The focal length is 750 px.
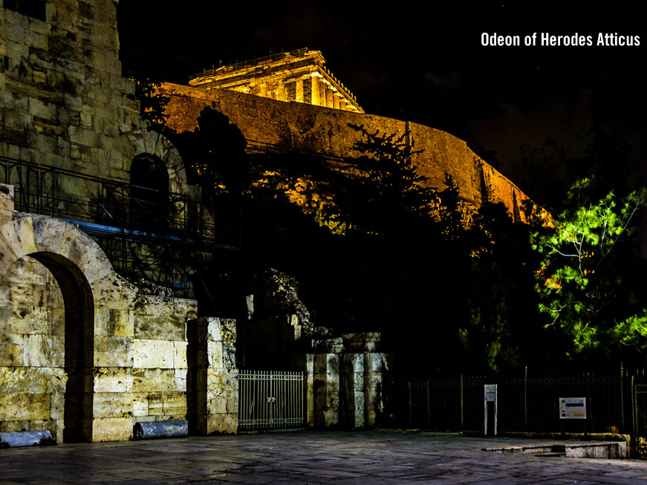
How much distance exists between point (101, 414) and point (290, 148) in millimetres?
49642

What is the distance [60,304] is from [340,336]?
735 centimetres

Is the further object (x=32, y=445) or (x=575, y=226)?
(x=575, y=226)

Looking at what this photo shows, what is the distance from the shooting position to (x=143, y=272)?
62.7ft

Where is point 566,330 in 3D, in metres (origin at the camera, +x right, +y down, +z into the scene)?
(6.63, 2.39, 20.43)

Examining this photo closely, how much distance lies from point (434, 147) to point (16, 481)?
219ft

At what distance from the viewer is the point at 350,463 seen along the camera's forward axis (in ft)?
34.2

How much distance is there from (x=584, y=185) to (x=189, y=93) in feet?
134

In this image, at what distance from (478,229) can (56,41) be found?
28145 millimetres

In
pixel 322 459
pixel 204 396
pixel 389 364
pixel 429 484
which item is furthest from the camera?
pixel 389 364

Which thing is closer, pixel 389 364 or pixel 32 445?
pixel 32 445

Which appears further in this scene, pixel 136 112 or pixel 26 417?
pixel 136 112

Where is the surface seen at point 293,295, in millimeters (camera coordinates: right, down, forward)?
(-812, 1425, 19869)

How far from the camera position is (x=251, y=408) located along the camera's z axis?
1742 cm

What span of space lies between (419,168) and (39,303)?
57.9 metres

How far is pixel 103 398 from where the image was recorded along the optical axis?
14363mm

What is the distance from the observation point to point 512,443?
45.5 ft

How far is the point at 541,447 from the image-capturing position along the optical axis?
13142 mm

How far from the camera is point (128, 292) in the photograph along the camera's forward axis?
49.6 feet

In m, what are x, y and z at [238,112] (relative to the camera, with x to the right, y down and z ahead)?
(-6.85, -10.43, 59.79)

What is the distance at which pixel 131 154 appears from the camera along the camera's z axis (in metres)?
19.4

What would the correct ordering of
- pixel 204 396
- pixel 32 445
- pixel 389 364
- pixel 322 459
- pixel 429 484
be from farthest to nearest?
pixel 389 364
pixel 204 396
pixel 32 445
pixel 322 459
pixel 429 484

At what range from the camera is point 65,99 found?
717 inches
